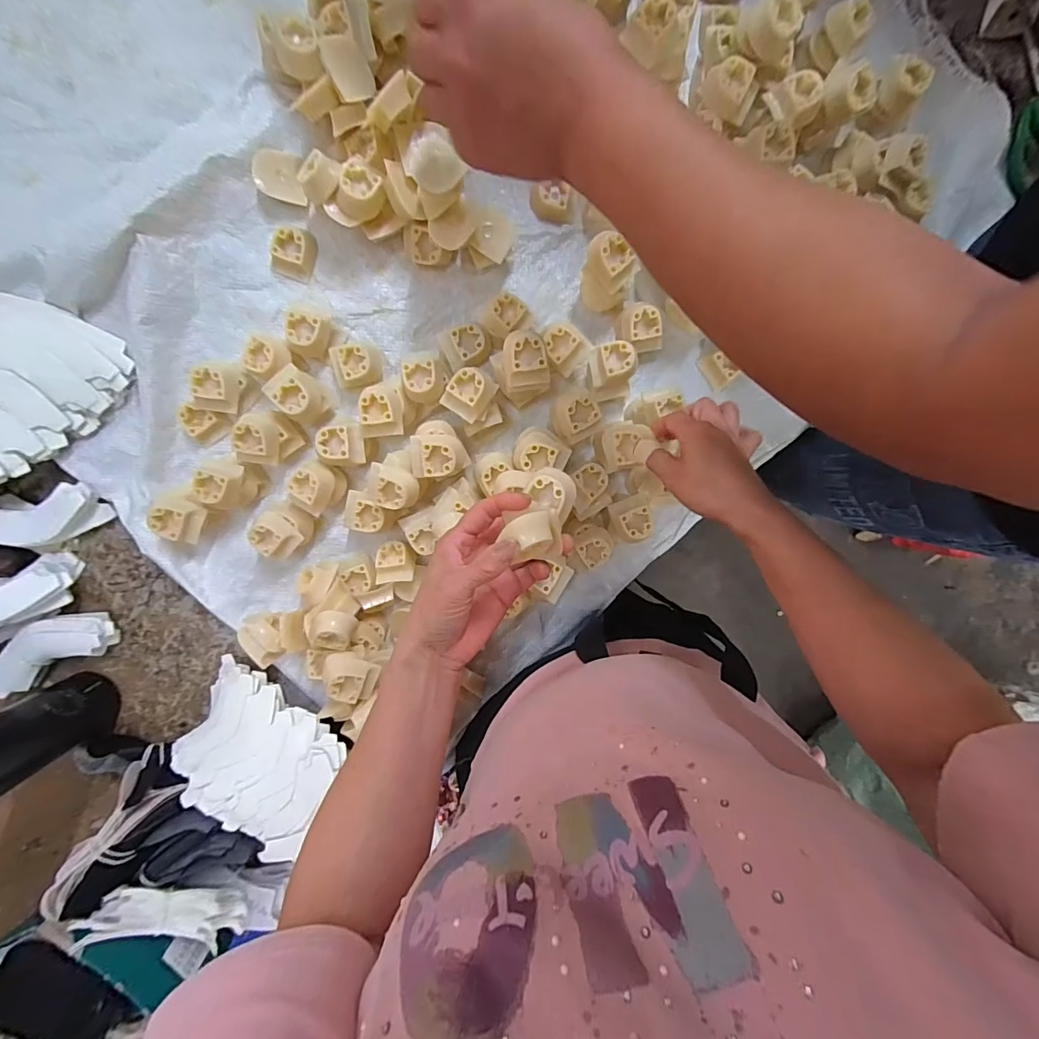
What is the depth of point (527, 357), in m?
0.381
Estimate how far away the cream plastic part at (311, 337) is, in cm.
42.4
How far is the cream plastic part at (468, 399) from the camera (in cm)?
40.7
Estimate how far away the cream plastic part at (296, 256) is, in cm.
42.5
